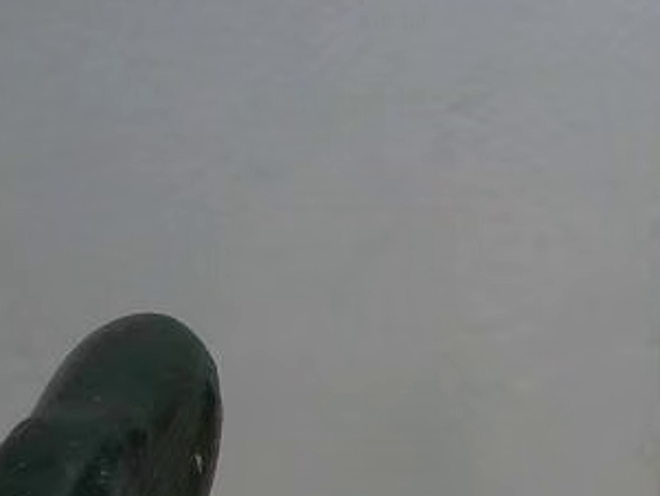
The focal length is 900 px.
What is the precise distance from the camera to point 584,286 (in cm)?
62.1

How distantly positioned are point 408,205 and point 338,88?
3.43 inches

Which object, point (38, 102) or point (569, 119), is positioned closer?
point (38, 102)

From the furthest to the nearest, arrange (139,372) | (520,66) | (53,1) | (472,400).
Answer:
1. (472,400)
2. (520,66)
3. (53,1)
4. (139,372)

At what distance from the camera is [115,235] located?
0.52 meters

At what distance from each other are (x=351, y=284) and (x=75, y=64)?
0.671ft

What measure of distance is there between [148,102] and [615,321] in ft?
1.19

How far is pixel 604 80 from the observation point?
22.07 inches

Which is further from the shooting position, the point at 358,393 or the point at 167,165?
the point at 358,393

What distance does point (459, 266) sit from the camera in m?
0.59

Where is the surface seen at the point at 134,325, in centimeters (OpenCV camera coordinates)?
(-2.1, 0.9, 9.9)

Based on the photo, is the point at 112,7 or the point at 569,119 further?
the point at 569,119

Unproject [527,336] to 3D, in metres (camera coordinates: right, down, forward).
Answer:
(0.141, 0.064, 0.625)

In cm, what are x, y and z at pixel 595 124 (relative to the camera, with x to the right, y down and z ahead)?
(17.2, -8.0, 57.3)

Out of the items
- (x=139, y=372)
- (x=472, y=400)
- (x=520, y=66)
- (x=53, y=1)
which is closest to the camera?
(x=139, y=372)

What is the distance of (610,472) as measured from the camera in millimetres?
710

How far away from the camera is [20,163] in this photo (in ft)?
1.60

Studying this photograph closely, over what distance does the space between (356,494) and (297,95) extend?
0.29 m

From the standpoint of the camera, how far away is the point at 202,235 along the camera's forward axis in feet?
1.74

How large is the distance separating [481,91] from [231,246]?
0.579 feet

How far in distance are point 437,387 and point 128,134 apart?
27.0 centimetres

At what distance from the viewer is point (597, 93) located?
56.4cm

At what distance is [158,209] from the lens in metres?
0.52
